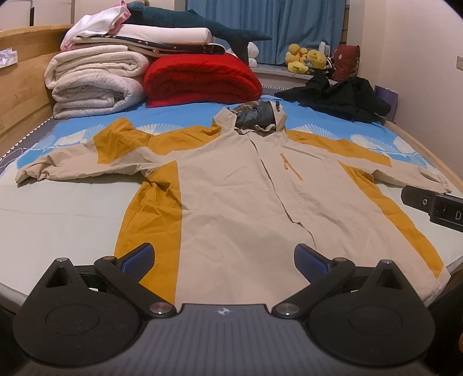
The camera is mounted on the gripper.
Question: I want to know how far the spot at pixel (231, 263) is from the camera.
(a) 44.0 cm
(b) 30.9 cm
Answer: (b) 30.9 cm

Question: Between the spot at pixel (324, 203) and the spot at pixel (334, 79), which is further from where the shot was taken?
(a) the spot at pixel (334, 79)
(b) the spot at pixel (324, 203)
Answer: (a) the spot at pixel (334, 79)

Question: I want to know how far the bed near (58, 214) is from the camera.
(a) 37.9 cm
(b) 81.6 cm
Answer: (a) 37.9 cm

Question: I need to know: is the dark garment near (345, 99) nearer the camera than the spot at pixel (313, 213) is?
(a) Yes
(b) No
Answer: (b) No

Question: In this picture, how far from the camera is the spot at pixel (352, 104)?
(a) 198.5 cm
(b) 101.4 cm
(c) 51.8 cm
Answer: (b) 101.4 cm

